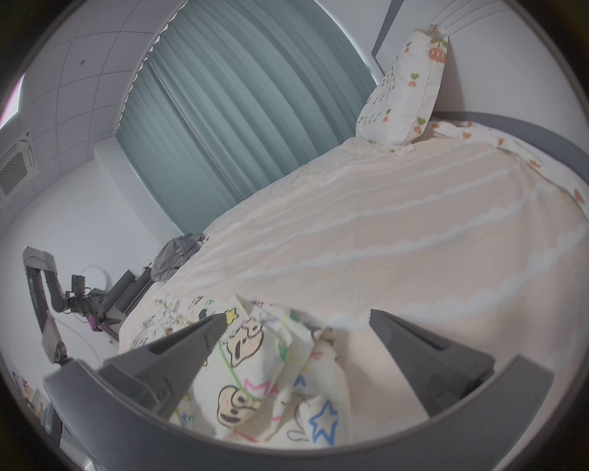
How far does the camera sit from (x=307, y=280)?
0.592ft

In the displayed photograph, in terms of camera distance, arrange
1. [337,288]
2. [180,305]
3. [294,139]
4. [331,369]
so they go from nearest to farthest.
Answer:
1. [331,369]
2. [337,288]
3. [180,305]
4. [294,139]

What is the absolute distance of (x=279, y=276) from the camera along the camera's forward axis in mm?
214

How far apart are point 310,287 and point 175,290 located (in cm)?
55.5

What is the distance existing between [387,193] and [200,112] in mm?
1926

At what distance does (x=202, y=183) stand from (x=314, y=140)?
1417 mm

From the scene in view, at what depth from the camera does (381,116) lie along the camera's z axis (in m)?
0.366

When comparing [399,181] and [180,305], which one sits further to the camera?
[180,305]

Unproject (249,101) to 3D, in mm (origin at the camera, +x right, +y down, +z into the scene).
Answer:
(-400, -1199, 1124)

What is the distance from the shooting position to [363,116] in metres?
0.621

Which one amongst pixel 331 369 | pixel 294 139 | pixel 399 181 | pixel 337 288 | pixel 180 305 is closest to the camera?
pixel 331 369

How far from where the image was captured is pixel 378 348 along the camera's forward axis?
0.087 m

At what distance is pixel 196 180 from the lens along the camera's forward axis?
1.745 m

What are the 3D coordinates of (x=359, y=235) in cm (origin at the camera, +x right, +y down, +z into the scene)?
(8.2, -0.1, 19.0)

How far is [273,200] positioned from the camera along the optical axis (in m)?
0.613

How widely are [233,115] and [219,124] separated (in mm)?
197

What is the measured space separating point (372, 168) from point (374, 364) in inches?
14.71

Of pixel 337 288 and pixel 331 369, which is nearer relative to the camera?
pixel 331 369

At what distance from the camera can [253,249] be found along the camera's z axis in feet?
1.136

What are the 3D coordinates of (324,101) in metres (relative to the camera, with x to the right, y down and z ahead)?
(0.244, -1.102, 1.049)

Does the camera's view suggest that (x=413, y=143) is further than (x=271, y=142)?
No

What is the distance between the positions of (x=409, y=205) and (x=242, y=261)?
1.030 ft

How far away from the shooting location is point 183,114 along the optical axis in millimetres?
1250
